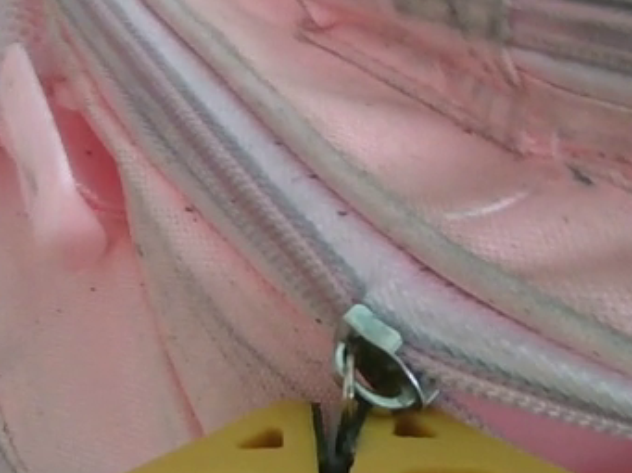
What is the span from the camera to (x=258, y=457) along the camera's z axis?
77 mm

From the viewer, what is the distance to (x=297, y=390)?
95 mm

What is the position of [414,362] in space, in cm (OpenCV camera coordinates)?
(1.1, 1.4, 8.5)

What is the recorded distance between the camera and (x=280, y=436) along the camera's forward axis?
0.08 meters

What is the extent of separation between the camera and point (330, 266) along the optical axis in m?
0.09

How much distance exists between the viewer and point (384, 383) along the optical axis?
86 mm

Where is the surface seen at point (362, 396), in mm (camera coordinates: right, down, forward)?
(5, 18, 86)

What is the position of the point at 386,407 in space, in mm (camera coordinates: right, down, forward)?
(8, 19, 85)

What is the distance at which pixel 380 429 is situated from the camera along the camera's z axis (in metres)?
0.08

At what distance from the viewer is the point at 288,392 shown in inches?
3.78

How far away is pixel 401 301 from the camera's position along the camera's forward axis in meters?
0.09

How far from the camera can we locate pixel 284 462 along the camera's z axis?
0.08 m
